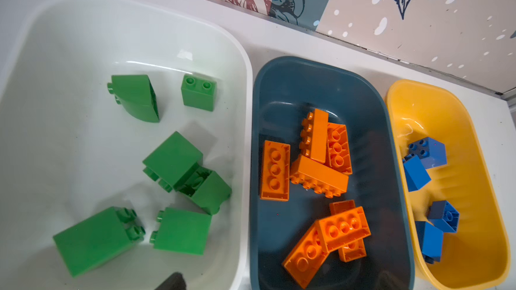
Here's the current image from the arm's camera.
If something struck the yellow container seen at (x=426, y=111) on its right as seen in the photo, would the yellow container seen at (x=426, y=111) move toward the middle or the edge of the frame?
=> the middle
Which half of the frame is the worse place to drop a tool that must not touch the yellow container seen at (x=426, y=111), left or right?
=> right
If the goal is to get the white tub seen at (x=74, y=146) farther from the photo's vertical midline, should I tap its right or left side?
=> right
